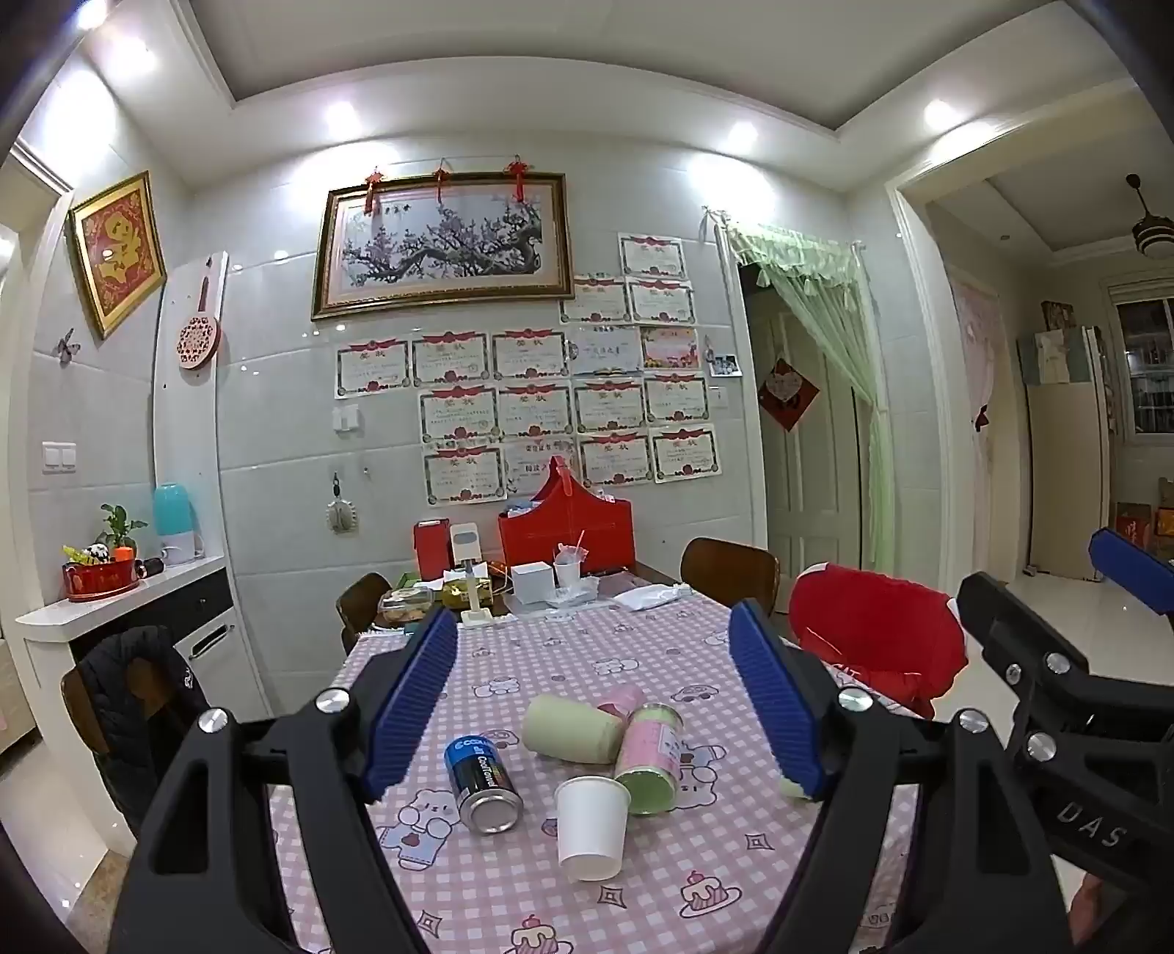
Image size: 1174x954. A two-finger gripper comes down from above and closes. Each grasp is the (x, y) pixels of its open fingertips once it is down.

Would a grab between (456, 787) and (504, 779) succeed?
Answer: No

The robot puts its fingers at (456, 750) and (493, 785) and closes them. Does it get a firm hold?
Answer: No

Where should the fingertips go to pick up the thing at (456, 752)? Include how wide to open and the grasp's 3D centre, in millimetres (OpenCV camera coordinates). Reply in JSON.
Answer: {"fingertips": [[443, 790], [516, 774]], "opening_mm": 82, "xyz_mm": [-121, 314, 404]}

